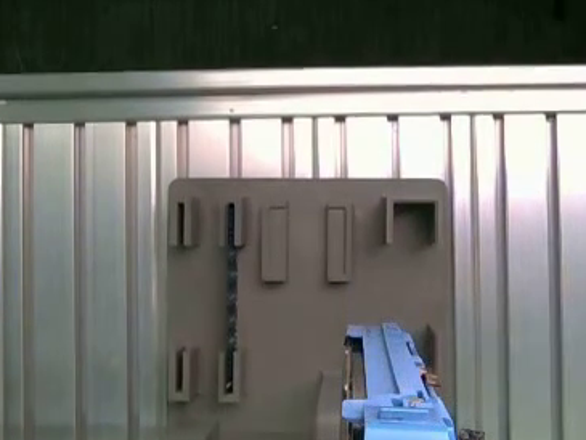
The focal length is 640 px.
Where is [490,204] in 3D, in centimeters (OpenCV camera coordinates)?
(14.8, -1.1, 46.4)

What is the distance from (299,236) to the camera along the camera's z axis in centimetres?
46.8

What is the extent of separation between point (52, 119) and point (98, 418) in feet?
0.747

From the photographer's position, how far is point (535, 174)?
0.461 metres

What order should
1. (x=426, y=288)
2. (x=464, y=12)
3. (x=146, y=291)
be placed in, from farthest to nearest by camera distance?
1. (x=464, y=12)
2. (x=146, y=291)
3. (x=426, y=288)

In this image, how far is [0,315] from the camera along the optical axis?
50.1cm

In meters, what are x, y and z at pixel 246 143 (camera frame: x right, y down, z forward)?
(-0.034, -0.057, 0.482)

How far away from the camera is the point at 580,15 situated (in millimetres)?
1241

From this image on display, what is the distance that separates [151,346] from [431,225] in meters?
0.226

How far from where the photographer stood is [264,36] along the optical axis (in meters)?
1.305

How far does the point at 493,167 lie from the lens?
0.464 metres

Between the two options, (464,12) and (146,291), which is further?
(464,12)

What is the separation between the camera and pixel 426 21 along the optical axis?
1.271 meters

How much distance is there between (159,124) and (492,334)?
11.62 inches

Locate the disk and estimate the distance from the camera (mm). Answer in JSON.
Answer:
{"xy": [394, 432], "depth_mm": 127}

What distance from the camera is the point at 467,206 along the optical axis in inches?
18.33

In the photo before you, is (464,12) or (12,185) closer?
(12,185)

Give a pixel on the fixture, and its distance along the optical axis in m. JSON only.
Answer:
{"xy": [309, 281], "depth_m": 0.466}

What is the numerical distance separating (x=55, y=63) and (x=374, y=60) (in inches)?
25.90
